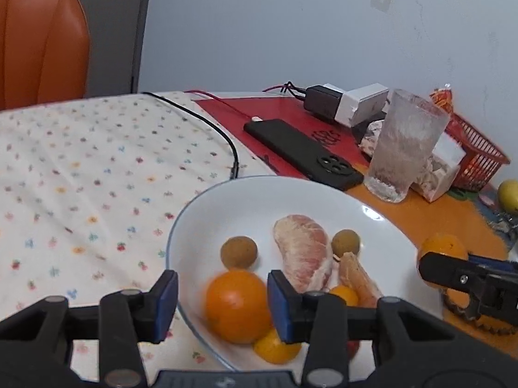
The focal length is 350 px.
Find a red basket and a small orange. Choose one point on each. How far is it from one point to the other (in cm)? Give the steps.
Red basket: at (482, 161), depth ≈ 44.0 cm
Small orange: at (237, 312), depth ≈ 18.2 cm
Difference across the image ≈ 42.7 cm
Depth difference = 44.0 - 18.2 = 25.8 cm
Total distance = sqrt(difference across the image^2 + depth difference^2) = sqrt(42.7^2 + 25.8^2) = 49.9 cm
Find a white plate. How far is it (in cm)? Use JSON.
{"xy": [240, 207], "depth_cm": 28.5}
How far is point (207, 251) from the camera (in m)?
0.247
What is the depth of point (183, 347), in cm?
19.7
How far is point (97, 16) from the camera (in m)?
1.555
